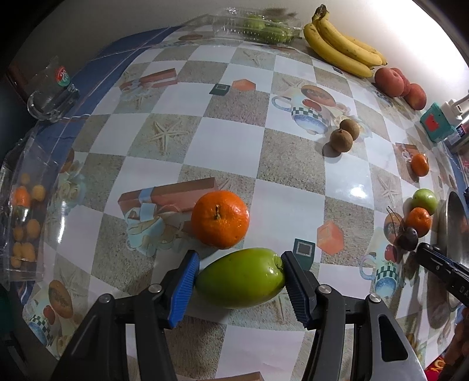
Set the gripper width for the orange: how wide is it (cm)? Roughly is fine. around 4 centimetres
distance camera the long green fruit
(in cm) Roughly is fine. around 9 centimetres
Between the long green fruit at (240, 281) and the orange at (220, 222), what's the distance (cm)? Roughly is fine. around 4 centimetres
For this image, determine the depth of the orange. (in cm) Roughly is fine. around 11 centimetres
